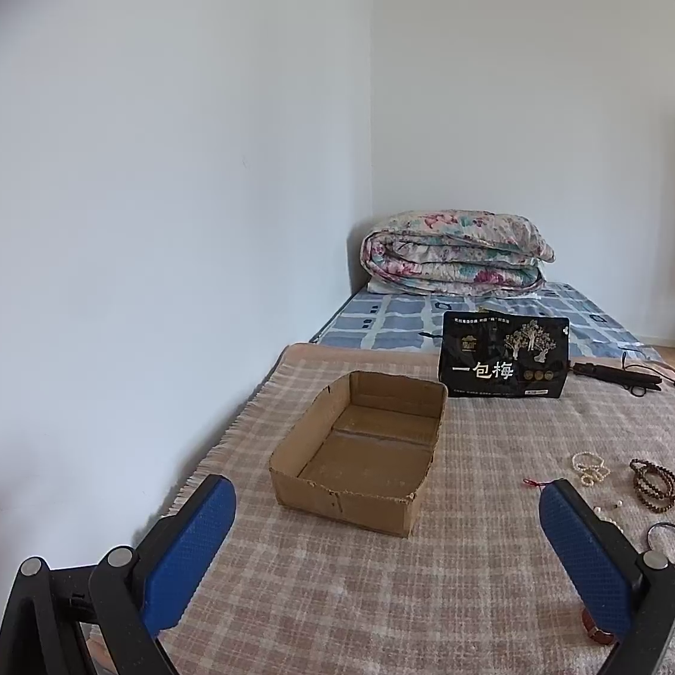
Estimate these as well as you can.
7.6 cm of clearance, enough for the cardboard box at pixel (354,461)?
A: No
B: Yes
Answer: A
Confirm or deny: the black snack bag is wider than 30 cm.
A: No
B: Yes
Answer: A
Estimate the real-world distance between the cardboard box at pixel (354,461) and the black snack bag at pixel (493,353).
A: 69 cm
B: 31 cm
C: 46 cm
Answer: B
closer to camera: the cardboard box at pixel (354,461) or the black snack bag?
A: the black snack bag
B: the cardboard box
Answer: B
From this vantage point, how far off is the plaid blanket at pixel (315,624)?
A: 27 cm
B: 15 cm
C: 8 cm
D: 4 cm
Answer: A
